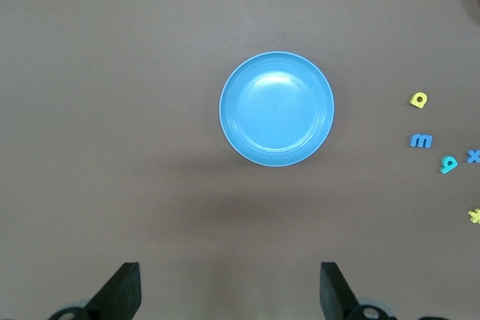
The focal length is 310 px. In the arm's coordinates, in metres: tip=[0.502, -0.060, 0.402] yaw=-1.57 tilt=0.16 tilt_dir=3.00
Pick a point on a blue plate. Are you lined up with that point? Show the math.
Blue plate: pixel (276, 100)
Where the gripper would land: (249, 133)
Error right in the picture ≈ 0.049 m
Error up in the picture ≈ 0.057 m
Picture right, in the arm's axes = (cos(yaw), sin(yaw)) = (cos(-1.57), sin(-1.57)) = (0.001, -1.000)
Picture up, in the arm's axes = (-sin(yaw), cos(yaw)) = (1.000, 0.001)
Move = error right × picture right + error up × picture up = 0.049 × (0.001, -1.000) + 0.057 × (1.000, 0.001) = (0.057, -0.049) m
New position = tip + move = (0.502, -0.060) + (0.057, -0.049) = (0.559, -0.109) m
Length of the move = √(0.057² + (-0.049)²) = 0.075 m
Lined up (within 0.02 m)? 0.075 ≥ 0.02, so no
